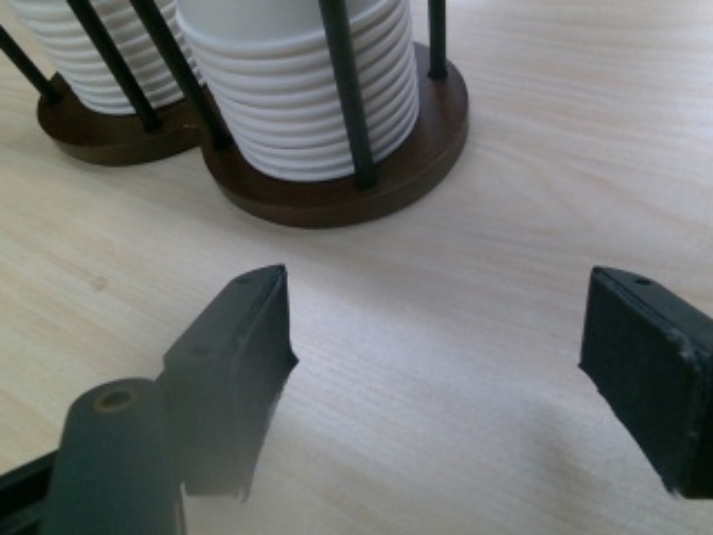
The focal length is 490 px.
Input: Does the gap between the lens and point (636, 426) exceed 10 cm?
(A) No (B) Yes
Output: A
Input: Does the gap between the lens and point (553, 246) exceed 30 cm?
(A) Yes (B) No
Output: B
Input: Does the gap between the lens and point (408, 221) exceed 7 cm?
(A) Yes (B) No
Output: A
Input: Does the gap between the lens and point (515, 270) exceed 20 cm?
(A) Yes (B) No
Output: B
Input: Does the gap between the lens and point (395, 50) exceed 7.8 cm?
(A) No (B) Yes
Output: B
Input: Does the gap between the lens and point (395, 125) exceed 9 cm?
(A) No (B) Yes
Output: B
